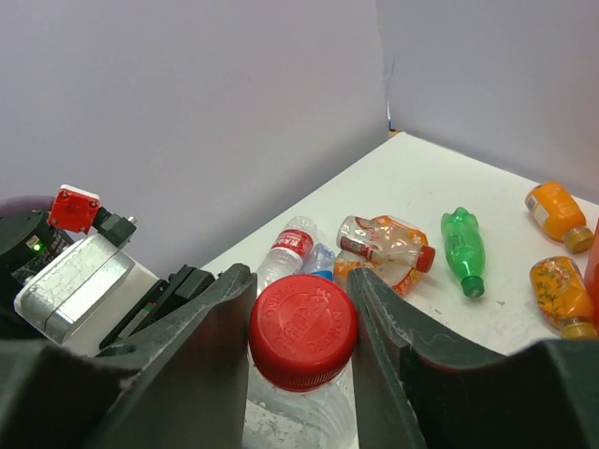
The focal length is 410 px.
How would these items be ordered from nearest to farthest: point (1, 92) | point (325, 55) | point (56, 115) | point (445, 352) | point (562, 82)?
1. point (445, 352)
2. point (1, 92)
3. point (56, 115)
4. point (562, 82)
5. point (325, 55)

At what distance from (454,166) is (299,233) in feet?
1.232

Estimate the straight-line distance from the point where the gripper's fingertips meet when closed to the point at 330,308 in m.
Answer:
0.036

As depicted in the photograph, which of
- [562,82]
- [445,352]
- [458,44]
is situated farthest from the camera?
[458,44]

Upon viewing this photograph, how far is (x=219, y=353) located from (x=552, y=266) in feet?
1.930

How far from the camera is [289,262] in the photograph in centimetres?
69.7

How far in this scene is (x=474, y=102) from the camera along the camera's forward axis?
30.94 inches

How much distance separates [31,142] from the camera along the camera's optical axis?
0.573 m

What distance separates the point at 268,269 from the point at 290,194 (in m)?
0.266

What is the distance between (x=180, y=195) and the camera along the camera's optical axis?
751mm

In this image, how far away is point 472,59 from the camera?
28.98 inches

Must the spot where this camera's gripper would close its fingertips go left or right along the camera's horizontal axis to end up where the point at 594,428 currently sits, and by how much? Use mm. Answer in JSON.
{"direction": "right", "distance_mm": 21}

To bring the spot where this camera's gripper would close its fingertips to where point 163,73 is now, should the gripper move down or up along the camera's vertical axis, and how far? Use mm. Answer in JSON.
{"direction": "up", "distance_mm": 256}

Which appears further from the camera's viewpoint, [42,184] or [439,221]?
[439,221]

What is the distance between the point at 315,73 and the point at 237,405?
0.793 meters

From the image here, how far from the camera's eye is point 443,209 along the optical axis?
2.507ft

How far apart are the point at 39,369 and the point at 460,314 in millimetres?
627

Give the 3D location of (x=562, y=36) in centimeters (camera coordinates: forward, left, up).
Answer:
(59.7, -39.7, 28.5)

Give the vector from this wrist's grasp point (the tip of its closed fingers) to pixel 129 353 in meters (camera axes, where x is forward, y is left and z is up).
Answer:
(-0.079, 0.030, -0.004)

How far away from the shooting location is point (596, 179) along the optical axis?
676 mm

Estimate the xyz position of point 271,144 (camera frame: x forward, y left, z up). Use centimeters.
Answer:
(82.8, 5.6, 16.3)

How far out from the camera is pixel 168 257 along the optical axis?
79.4cm

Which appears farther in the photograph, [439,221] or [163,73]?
[439,221]

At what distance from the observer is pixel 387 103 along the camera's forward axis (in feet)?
3.227

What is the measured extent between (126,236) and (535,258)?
634 mm

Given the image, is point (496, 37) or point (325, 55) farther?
point (325, 55)

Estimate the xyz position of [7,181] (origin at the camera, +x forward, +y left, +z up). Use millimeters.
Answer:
(576, 410, 60)
